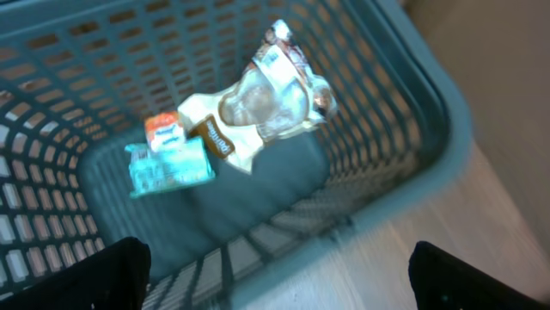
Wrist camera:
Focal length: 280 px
wrist view, fingers at the basket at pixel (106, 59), up or down? Return JSON.
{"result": "up"}
hmm, the basket... left of my hand or right? Return JSON.
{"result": "left"}
Compute the distance along the gripper's forward axis from the finger tips to the snack bag at pixel (273, 106). Give it in meters. Return JSON.
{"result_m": 0.320}
